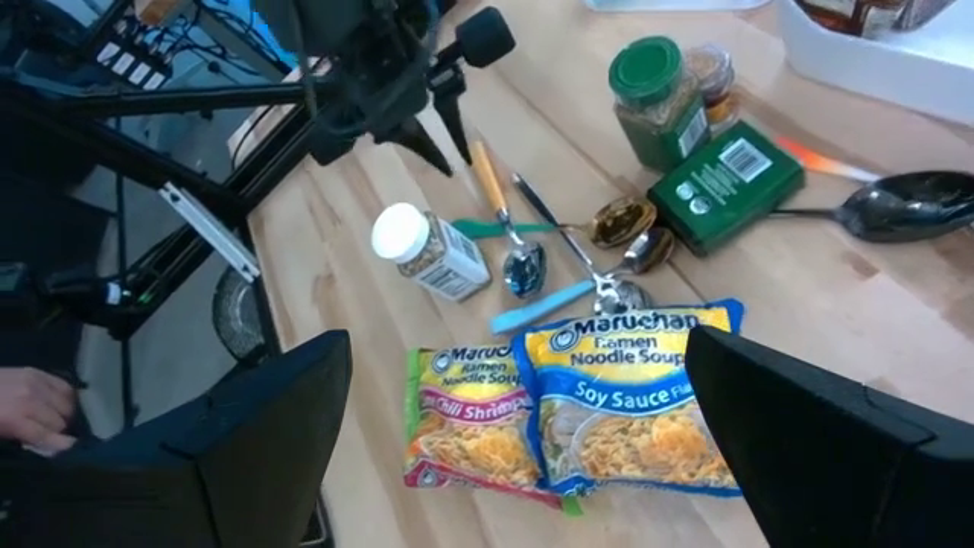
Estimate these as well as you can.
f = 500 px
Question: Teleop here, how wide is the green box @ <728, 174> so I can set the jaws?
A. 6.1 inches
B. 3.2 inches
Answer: B. 3.2 inches

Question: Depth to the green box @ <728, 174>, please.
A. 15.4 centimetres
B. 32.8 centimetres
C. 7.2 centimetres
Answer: B. 32.8 centimetres

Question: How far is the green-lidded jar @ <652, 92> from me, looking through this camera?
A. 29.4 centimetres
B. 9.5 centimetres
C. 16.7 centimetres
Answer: A. 29.4 centimetres

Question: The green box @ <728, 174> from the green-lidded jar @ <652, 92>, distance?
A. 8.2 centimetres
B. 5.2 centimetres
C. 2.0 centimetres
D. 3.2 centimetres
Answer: A. 8.2 centimetres

